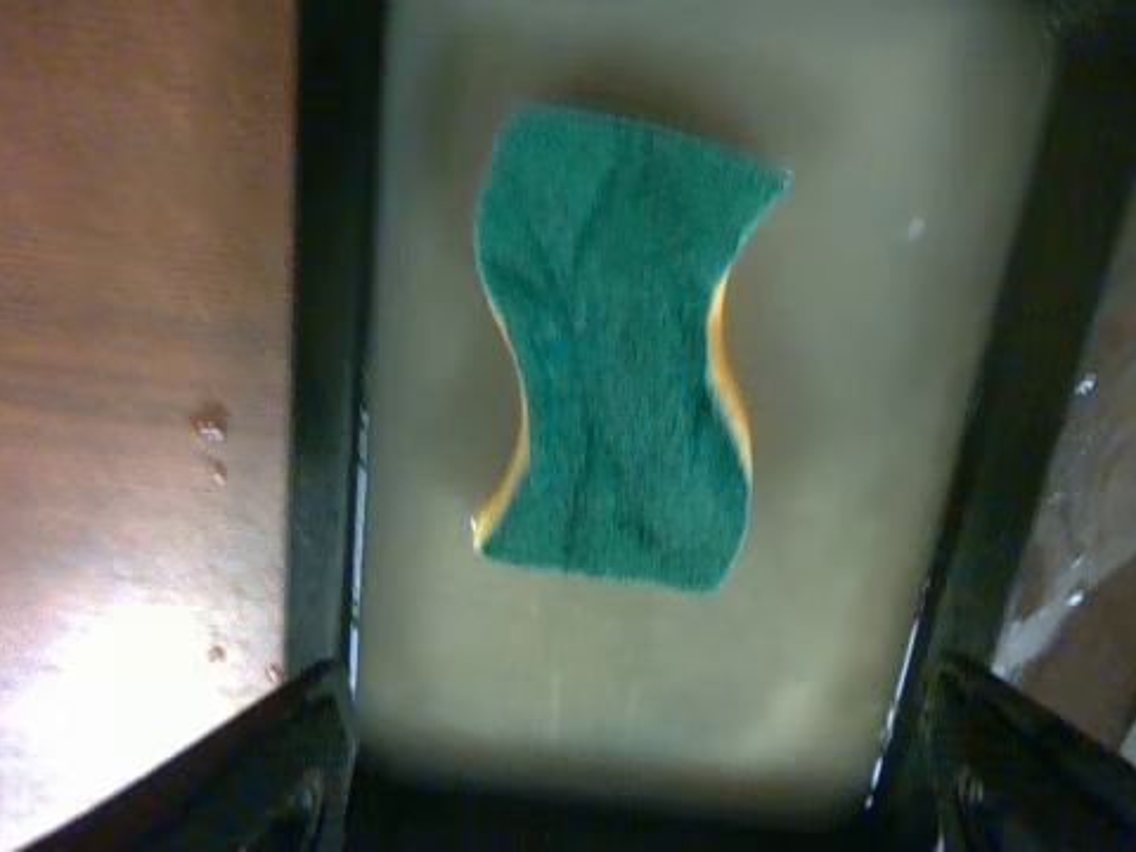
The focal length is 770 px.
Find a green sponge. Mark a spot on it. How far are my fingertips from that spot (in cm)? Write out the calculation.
Where the fingertips would meet: at (639, 699), depth ≈ 9.5 cm
Green sponge: at (621, 211), depth ≈ 18.4 cm
Forward = object depth - fingertip depth = 18.4 - 9.5 = 8.9 cm
Right of the fingertips ≈ -0.5 cm
Down from the fingertips ≈ -8.5 cm
Total distance = √(forward² + right² + down²) = √(8.9² + (-0.5)² + (-8.5)²) = 12.3 cm
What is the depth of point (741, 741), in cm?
25.4
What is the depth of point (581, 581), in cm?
23.8
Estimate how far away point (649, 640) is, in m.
0.244
